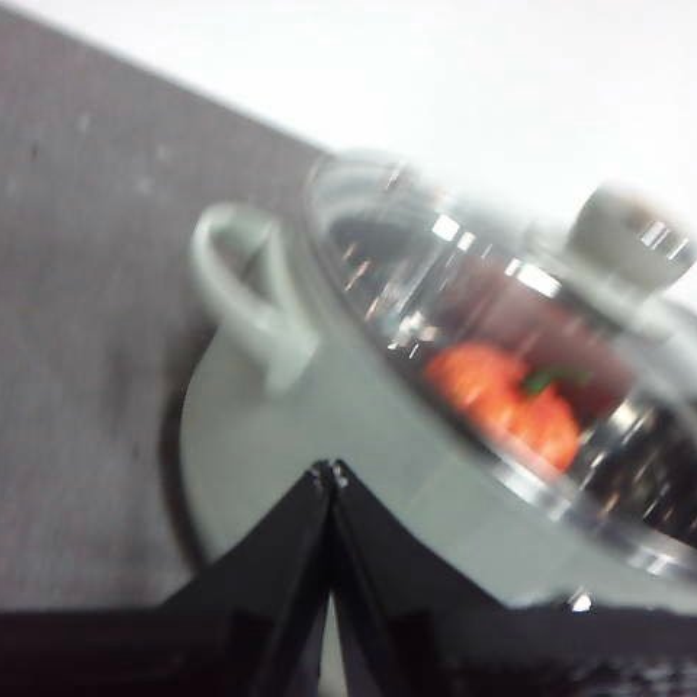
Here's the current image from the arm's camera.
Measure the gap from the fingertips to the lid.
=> 25.6 cm
